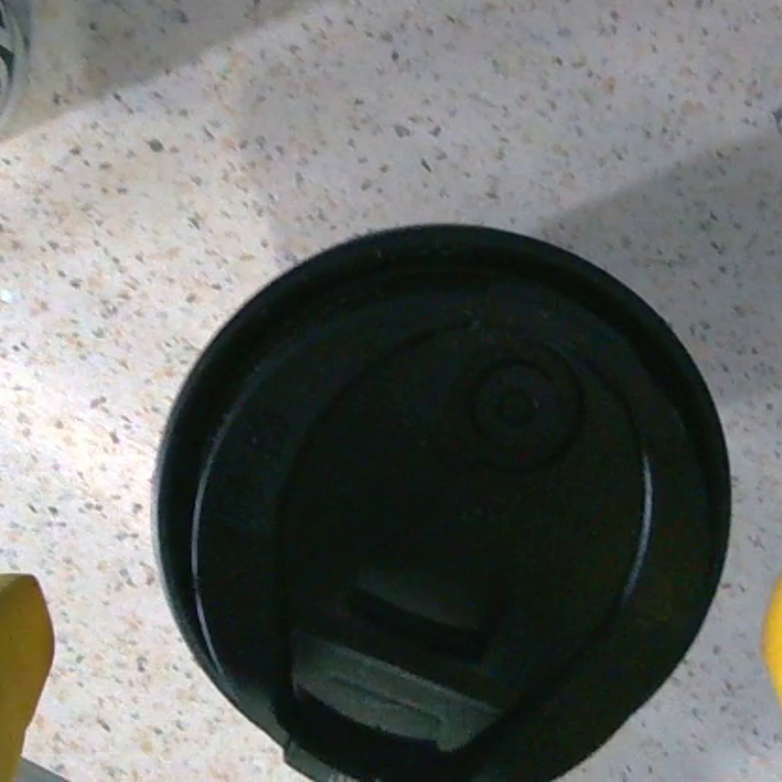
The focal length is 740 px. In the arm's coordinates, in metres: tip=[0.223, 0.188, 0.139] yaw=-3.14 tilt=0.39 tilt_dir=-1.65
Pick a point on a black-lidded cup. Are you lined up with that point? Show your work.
Black-lidded cup: at (442, 502)
Going straight down, the gripper lands at: (399, 548)
Error right in the picture ≈ 0.006 m
Error up in the picture ≈ 0.008 m
Picture right, in the arm's axes = (cos(yaw), sin(yaw)) = (cos(-3.14), sin(-3.14)) = (-1.000, -0.002)
Picture up, in the arm's axes = (-sin(yaw), cos(yaw)) = (0.002, -1.000)
Move = error right · picture right + error up · picture up = 0.006 · (-1.000, -0.002) + 0.008 · (0.002, -1.000) = (-0.006, -0.008) m
Goal = tip + move = (0.223, 0.188) + (-0.006, -0.008) = (0.217, 0.180) m
Length of the move = √((-0.006)² + (-0.008)²) = 0.010 m
Lined up (within 0.02 m)? 0.010 < 0.02, so yes
